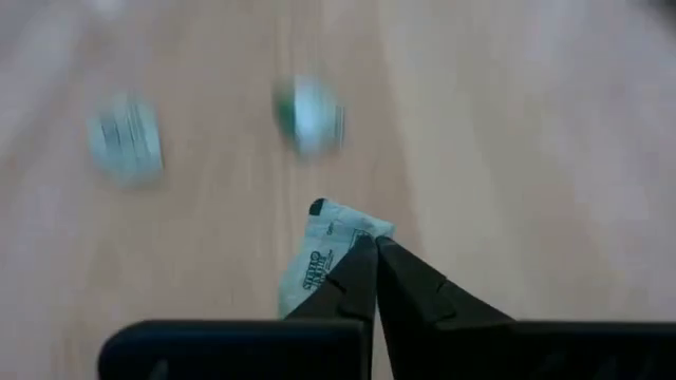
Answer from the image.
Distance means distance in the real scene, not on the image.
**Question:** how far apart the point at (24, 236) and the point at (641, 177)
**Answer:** 33.1 cm

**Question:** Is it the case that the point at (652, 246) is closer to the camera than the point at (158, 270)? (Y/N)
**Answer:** N

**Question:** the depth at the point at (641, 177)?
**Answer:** 21.0 cm

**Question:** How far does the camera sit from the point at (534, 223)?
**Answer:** 18.0 cm

